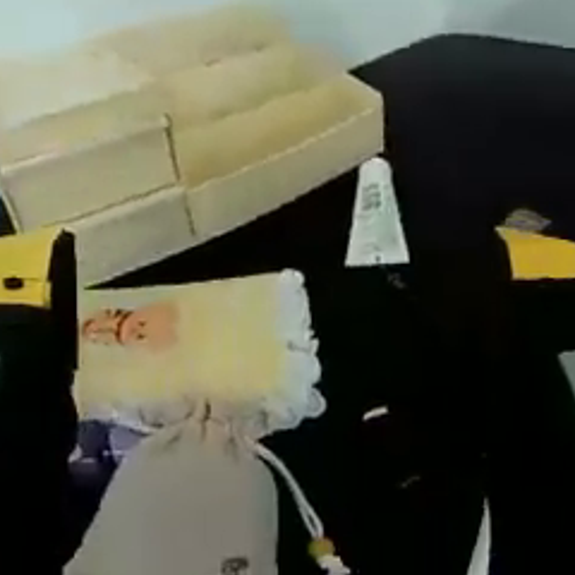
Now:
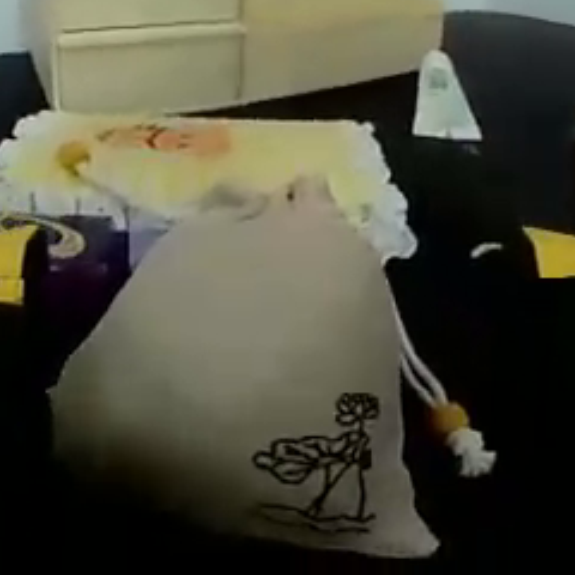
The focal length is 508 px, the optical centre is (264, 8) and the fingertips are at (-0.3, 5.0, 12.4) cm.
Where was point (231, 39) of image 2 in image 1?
[173, 201]
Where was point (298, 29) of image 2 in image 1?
[237, 168]
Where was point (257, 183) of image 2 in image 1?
[201, 373]
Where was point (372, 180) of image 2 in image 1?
[294, 353]
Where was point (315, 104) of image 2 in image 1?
[259, 240]
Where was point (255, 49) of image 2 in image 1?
[198, 200]
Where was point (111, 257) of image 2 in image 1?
[98, 454]
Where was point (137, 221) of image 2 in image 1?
[116, 420]
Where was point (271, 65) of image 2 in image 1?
[220, 202]
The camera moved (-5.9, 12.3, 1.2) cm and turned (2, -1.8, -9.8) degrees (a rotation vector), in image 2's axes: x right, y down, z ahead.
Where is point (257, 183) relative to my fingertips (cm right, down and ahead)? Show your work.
Match in image 1: (201, 373)
Lens distortion: too large to triangulate
Depth by eye ~ 20.2 cm
Right of the camera ~ -0.3 cm
Down from the camera ~ 7.2 cm
From the fingertips = (right, down, depth) - fingertips = (-0.3, 7.2, 20.2) - (-0.3, 5.0, 12.4) = (0.0, 2.2, 7.8) cm
Is that point where the fingertips would close? no
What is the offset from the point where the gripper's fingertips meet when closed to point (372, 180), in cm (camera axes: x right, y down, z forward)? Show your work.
Match in image 1: (294, 353)
Lens distortion: too large to triangulate
Depth by eye ~ 21.7 cm
Right of the camera ~ 4.9 cm
Down from the camera ~ 7.8 cm
From the fingertips = (right, down, depth) - fingertips = (4.9, 7.8, 21.7) - (-0.3, 5.0, 12.4) = (5.2, 2.8, 9.3) cm
Is that point where the fingertips would close? no
